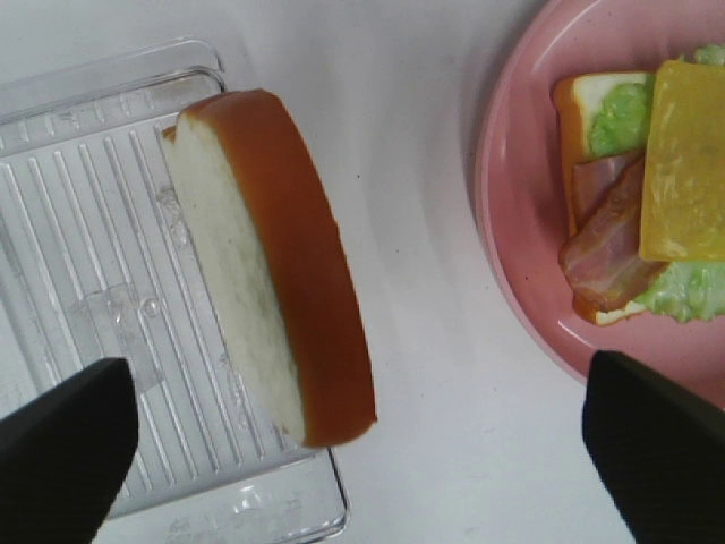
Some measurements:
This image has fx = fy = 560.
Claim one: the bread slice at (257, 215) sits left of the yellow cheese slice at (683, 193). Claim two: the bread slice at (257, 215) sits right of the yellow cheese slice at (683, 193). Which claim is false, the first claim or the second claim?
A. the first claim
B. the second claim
B
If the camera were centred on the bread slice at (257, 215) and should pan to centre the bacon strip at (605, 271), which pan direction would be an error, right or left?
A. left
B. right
A
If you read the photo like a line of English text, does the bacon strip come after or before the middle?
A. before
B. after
B
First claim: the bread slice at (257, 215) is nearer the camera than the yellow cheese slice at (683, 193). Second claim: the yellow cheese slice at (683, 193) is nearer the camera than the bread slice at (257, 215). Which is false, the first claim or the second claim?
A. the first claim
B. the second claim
B
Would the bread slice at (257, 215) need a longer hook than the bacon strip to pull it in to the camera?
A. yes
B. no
B
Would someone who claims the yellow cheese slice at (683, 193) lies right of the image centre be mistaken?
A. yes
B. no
B
